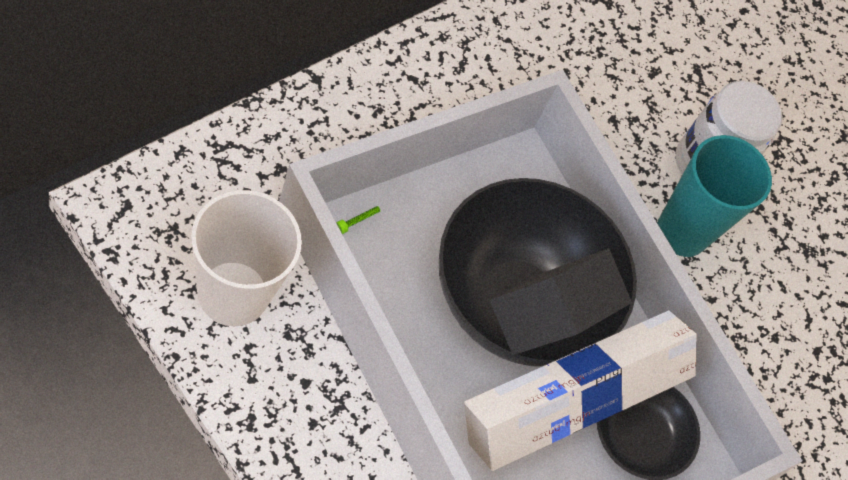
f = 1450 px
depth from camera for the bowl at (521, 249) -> about 1231 mm
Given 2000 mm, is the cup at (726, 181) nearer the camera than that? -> yep
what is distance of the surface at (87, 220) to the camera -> about 1166 mm
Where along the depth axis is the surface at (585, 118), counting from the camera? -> about 1224 mm
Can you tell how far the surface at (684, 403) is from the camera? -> about 1184 mm
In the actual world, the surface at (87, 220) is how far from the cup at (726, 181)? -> about 535 mm
